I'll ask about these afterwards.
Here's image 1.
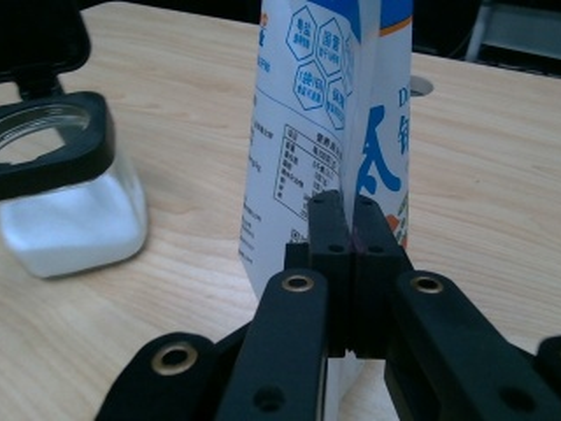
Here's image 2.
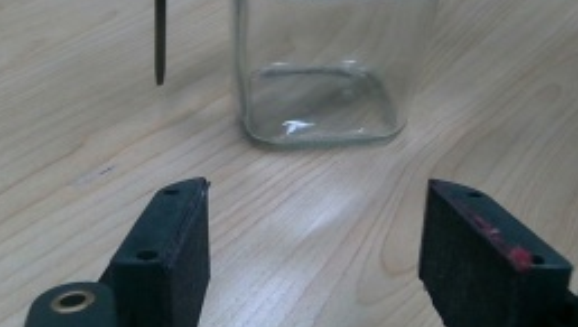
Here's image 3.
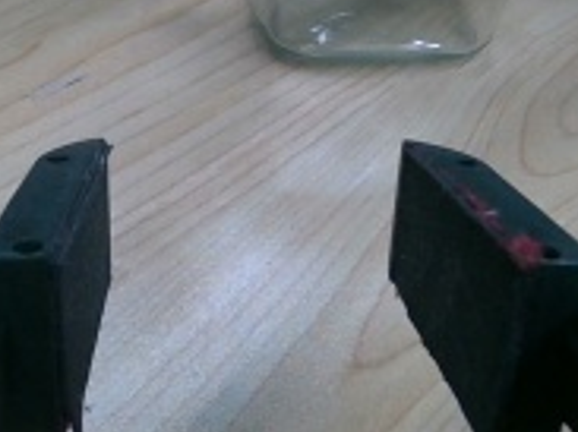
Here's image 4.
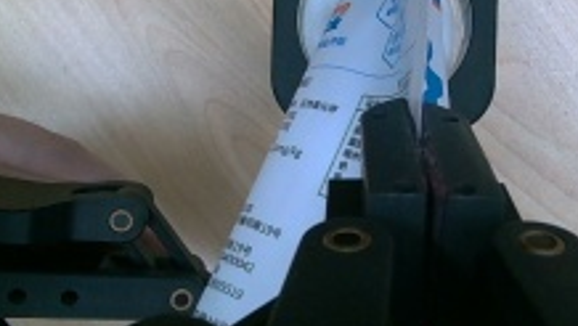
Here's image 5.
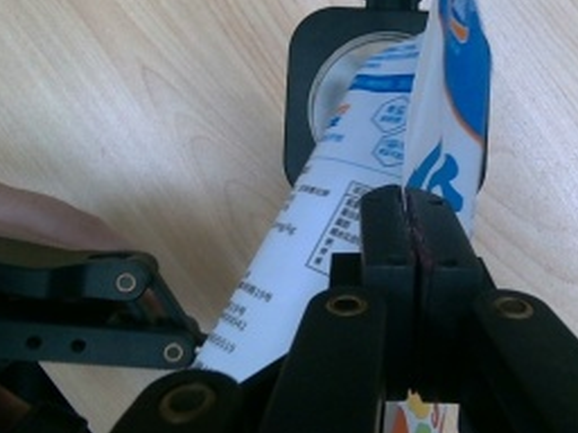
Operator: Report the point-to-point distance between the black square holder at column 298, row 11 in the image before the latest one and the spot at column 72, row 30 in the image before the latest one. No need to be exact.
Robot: 0.14 m.
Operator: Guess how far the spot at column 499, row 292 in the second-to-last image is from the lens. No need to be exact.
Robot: 0.07 m.
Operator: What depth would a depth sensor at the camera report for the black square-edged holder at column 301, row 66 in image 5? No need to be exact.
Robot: 0.18 m.
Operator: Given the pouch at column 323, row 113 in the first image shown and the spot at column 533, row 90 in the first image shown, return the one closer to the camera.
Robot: The pouch at column 323, row 113 in the first image shown.
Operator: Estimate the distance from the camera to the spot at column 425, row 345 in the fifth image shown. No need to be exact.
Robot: 0.08 m.
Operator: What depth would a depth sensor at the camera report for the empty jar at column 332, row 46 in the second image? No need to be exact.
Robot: 0.17 m.
